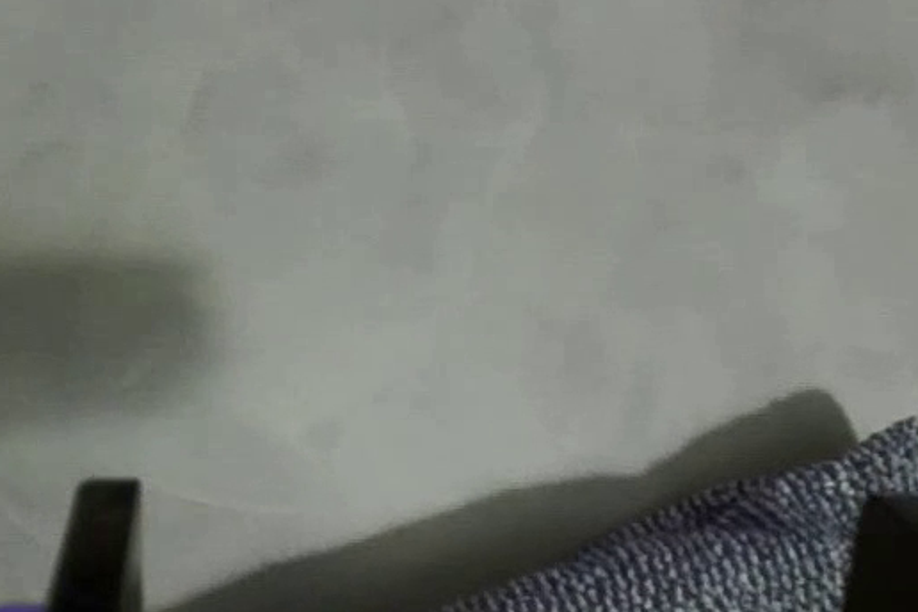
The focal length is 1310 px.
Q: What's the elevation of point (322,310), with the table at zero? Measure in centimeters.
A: 0.0
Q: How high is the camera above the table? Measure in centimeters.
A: 28.8
